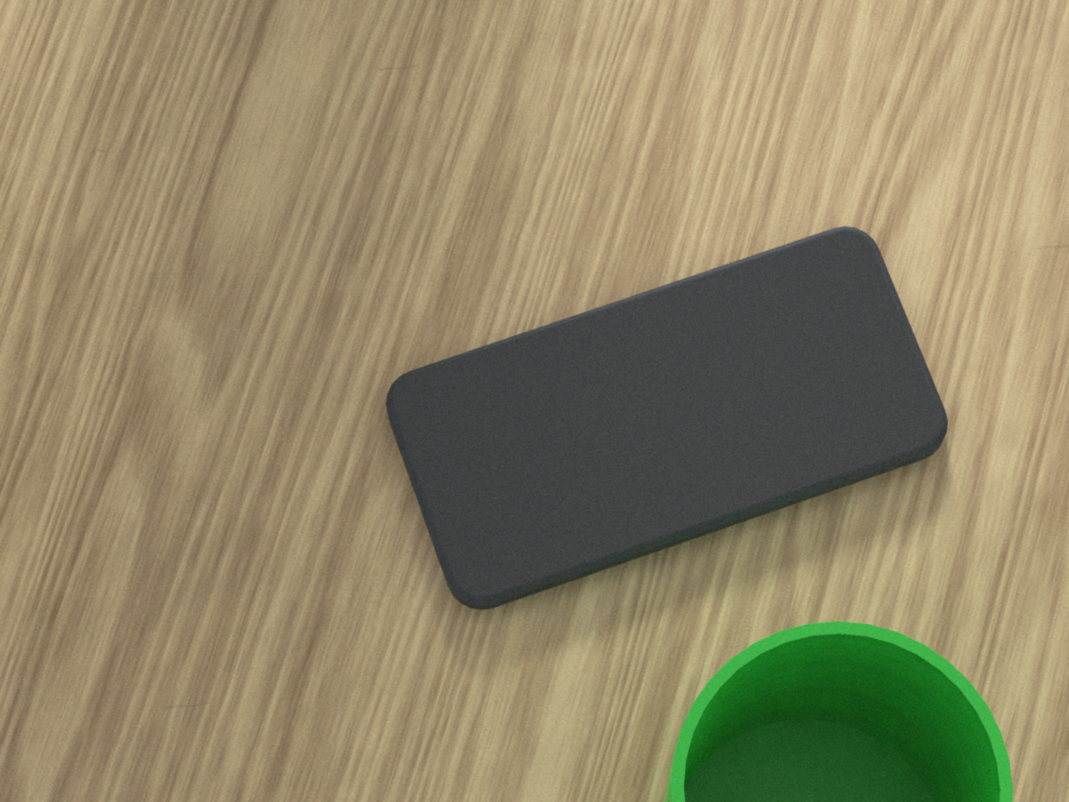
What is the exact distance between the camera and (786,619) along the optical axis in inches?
33.93

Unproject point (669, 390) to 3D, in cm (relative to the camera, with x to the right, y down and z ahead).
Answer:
(3.7, -0.3, 87.2)

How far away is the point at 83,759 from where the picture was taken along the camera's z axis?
2.792ft

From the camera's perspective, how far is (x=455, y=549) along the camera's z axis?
85.9 cm

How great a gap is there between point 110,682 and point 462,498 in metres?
0.11

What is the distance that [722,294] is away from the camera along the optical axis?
88.0 centimetres

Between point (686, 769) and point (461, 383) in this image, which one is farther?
point (461, 383)

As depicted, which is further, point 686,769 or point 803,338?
point 803,338

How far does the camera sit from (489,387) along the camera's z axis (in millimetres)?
873

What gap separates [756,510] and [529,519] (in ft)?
0.20

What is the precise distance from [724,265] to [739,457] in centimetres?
5.5

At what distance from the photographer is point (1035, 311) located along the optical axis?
2.912 feet

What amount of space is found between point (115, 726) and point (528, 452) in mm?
133

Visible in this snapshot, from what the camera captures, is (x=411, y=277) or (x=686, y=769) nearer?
(x=686, y=769)

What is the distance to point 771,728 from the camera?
33.42 inches

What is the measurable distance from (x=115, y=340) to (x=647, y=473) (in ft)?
0.50

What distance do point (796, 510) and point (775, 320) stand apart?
53 millimetres

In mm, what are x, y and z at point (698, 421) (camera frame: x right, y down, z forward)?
(45, 6, 870)

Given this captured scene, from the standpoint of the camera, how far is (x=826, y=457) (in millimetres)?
867

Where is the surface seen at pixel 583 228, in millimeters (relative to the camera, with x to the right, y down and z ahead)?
(14, -48, 895)

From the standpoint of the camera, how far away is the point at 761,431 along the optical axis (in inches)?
34.20
